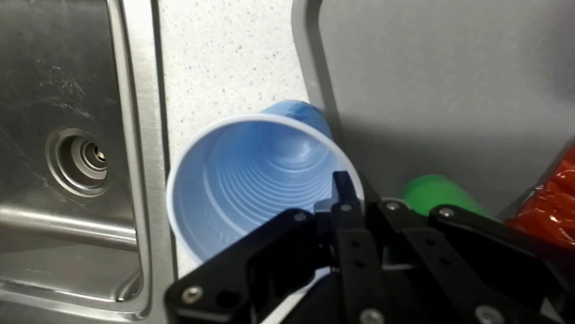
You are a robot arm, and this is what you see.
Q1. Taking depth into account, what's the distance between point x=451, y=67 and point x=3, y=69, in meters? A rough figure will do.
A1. 0.60m

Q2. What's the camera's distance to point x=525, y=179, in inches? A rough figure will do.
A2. 11in

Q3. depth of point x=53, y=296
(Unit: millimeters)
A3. 451mm

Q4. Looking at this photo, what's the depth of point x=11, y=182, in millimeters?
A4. 556mm

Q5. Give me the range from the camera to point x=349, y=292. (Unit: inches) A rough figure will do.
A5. 3in

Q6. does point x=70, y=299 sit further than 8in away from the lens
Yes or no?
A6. yes

